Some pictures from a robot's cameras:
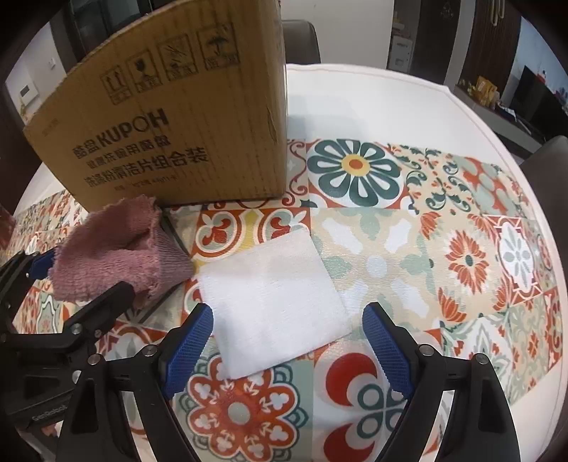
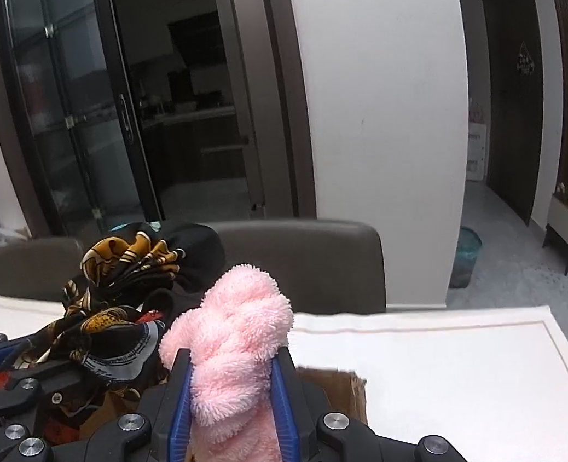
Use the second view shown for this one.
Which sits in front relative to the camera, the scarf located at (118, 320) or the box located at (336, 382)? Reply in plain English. The scarf, by the look of it.
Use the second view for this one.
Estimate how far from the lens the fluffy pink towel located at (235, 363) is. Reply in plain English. Around 99mm.
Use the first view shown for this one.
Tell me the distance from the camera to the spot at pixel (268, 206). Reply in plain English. I'd say 170mm.
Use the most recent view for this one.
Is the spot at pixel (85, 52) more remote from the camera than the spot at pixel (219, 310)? yes
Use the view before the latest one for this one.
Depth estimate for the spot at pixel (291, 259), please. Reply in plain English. Estimated at 142mm.
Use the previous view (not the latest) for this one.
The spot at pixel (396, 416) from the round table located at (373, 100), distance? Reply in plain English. It comes to 364mm.
